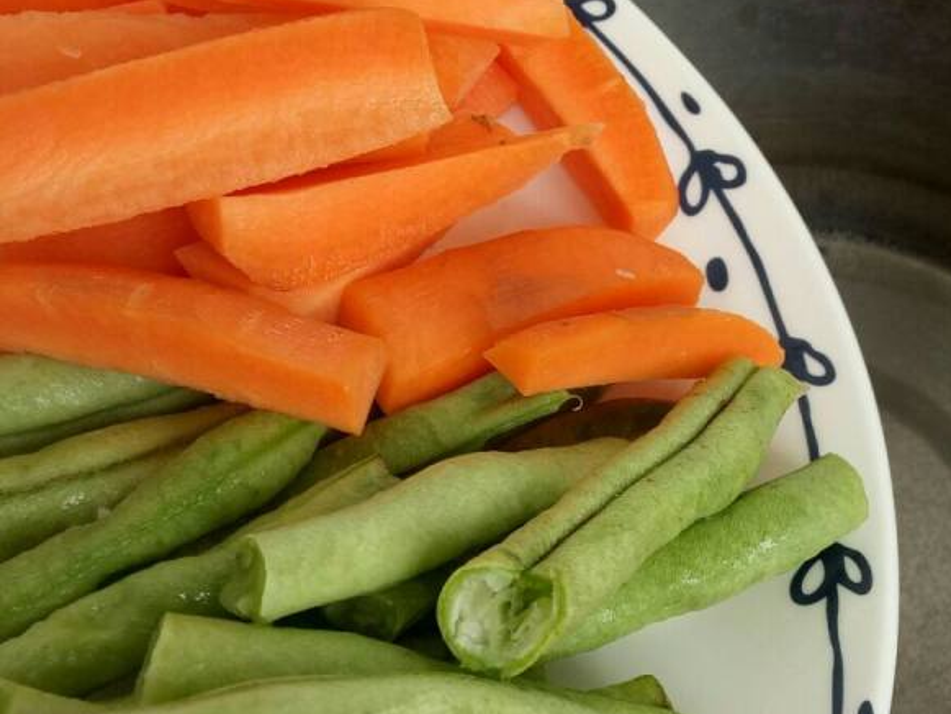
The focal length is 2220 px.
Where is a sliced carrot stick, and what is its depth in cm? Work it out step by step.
Position in the image: (369, 210)
Endpoints: (215, 248), (590, 143)
Size in pixels = sqrt((590 - 215)**2 + (248 - 143)**2) = 389 px
Real size ~ 4.1 cm
Depth = focal length * real size / size in pixels = 2220 * 4.1 / 389 = 23.4 cm
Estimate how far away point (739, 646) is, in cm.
23.5
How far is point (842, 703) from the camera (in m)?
0.232
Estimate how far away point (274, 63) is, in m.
0.226
